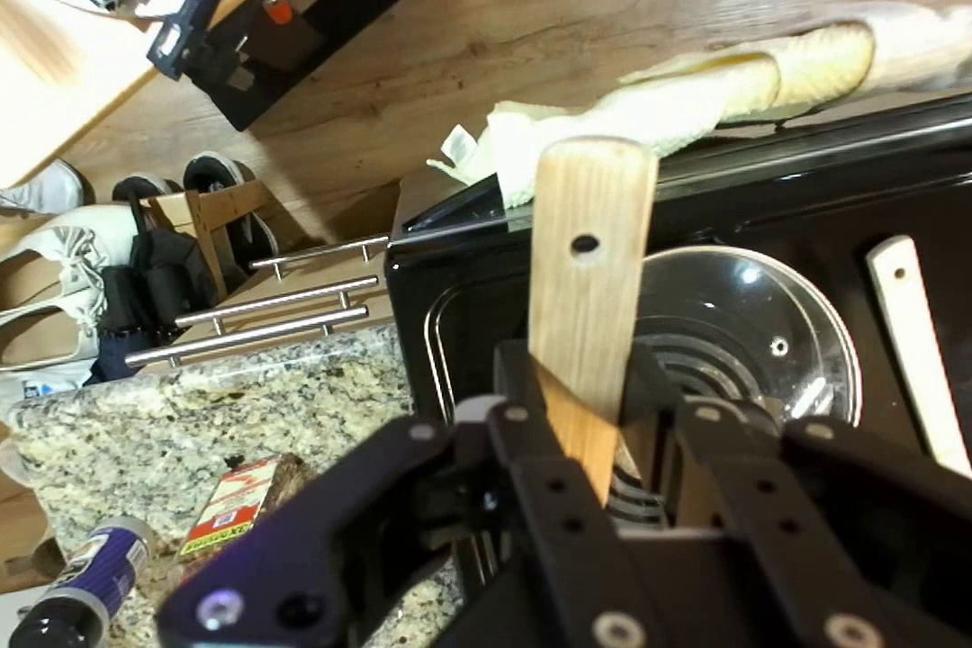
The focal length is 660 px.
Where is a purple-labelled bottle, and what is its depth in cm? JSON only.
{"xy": [103, 567], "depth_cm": 42.9}
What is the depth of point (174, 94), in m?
1.199
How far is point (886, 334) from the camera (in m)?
0.425
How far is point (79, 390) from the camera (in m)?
0.468
